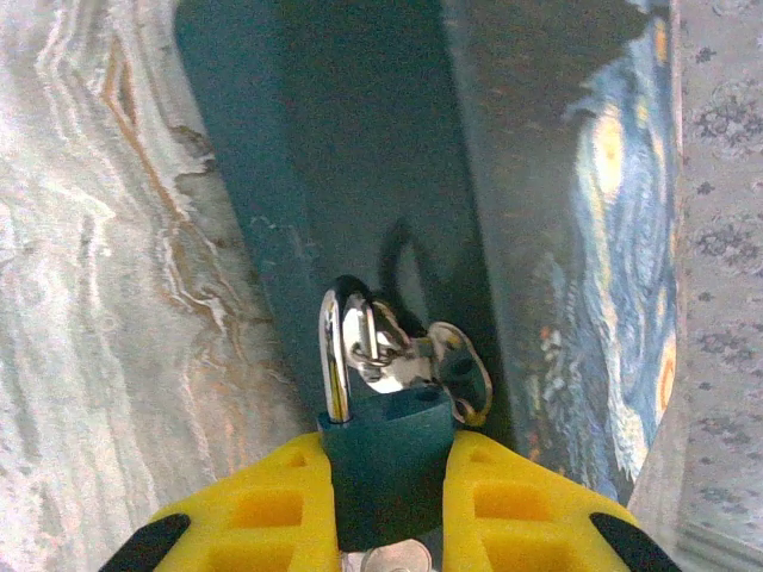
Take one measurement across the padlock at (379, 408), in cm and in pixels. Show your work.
Physical span ≈ 2.4 cm
Edges: (318, 419), (447, 397)
Span in the image = √((447 − 318)² + (419 − 397)²) = 131 px
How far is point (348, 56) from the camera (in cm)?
7.5
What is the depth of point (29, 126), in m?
0.097
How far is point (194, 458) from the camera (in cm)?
12.9
